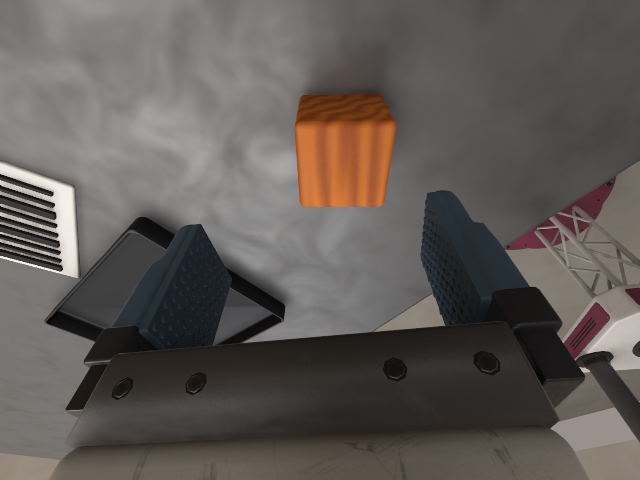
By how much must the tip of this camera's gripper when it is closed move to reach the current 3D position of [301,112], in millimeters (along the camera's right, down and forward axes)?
(-10, -79, 45)

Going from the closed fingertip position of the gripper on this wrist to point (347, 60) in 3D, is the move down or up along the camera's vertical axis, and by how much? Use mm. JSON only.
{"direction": "up", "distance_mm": 122}

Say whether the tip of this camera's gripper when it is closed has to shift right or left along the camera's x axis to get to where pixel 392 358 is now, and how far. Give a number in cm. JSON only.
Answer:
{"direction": "right", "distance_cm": 1.7}

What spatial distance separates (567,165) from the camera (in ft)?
0.804

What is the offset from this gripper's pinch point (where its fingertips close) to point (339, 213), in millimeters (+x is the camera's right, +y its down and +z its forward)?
(21, -26, 148)

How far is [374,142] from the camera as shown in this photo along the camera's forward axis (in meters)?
0.170

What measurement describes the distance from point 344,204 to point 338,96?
0.076m

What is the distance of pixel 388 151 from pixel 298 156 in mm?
55

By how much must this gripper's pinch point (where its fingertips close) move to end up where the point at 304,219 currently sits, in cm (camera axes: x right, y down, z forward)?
(-1.4, -2.1, 15.3)

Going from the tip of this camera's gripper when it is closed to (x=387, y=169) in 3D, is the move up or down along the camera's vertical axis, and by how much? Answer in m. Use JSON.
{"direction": "up", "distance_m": 0.045}

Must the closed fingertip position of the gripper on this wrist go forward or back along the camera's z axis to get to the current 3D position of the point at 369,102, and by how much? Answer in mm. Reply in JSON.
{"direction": "forward", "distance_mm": 58}

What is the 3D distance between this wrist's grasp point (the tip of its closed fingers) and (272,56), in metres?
0.141

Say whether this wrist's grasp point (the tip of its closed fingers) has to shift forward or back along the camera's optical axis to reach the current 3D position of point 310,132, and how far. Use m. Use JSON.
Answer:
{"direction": "forward", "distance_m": 0.035}

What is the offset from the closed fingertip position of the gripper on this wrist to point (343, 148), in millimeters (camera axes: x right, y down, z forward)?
(16, -56, 41)

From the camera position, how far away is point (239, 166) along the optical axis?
0.246 m

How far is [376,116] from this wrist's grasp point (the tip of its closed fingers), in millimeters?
90

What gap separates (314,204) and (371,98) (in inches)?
3.23

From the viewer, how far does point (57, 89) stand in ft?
0.677

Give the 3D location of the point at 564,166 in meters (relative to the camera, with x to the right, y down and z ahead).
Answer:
(0.210, -0.063, 0.246)

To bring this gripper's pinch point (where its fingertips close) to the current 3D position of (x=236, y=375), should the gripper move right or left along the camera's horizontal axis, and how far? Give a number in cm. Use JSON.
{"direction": "left", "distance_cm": 1.7}
